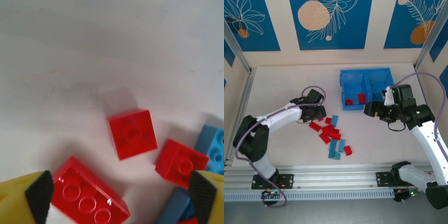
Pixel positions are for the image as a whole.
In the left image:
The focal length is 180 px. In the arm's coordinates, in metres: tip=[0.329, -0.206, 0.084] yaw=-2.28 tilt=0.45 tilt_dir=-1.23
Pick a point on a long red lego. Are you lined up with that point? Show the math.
Long red lego: at (90, 197)
Going straight down, the gripper lands at: (101, 148)
Gap right in the image ≈ -0.012 m
Gap up in the image ≈ -0.030 m
Image right, in the arm's axes = (cos(yaw), sin(yaw)) = (cos(-2.28), sin(-2.28)) = (-0.651, -0.759)
Image up, in the arm's axes = (-sin(yaw), cos(yaw)) = (0.759, -0.651)
Move = gap right × image right + gap up × image up = -0.012 × (-0.651, -0.759) + (-0.030) × (0.759, -0.651) = (-0.015, 0.029) m
New position = tip + move = (0.329, -0.206) + (-0.015, 0.029) = (0.314, -0.177) m
Distance to move = √((-0.015)² + 0.029²) = 0.033 m
Lined up (within 0.02 m)? 0.033 ≥ 0.02, so no
